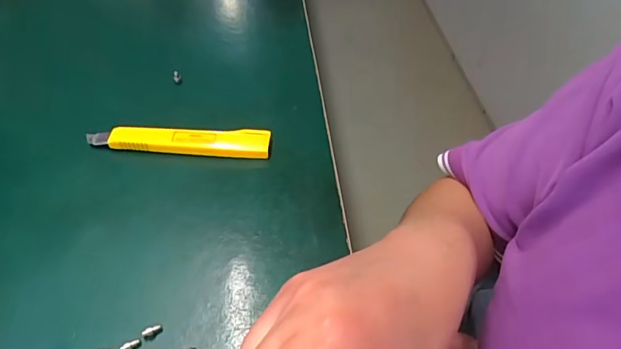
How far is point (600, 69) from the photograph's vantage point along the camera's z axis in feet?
0.853

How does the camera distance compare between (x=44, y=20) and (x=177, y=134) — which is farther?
(x=44, y=20)

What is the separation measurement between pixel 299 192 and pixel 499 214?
0.466 feet

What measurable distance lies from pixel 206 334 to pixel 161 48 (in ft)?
1.578

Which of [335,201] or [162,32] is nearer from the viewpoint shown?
[335,201]

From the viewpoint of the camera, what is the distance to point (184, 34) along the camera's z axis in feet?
1.937

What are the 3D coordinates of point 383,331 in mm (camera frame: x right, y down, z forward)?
(29, 62, 171)

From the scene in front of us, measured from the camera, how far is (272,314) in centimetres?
19.4

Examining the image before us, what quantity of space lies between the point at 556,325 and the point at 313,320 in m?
0.144

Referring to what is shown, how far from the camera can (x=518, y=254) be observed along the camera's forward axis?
0.939ft

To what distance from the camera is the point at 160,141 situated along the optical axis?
1.010 ft

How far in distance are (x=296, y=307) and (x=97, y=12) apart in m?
0.530

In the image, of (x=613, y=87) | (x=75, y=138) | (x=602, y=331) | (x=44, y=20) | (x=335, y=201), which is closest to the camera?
(x=602, y=331)

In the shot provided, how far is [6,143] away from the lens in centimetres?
61.7

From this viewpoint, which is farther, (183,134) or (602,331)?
(183,134)

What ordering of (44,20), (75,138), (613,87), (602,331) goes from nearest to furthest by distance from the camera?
(602,331) < (613,87) < (44,20) < (75,138)

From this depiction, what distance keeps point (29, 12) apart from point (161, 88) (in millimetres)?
193

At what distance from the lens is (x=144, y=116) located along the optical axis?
709mm

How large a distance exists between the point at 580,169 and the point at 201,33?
496 millimetres

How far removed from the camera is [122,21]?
569 mm

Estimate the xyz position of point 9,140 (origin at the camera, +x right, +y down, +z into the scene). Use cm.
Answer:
(-42.9, -4.8, 61.7)

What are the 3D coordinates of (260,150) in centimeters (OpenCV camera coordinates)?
(-3.6, -1.7, 30.8)

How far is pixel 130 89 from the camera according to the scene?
0.664 metres
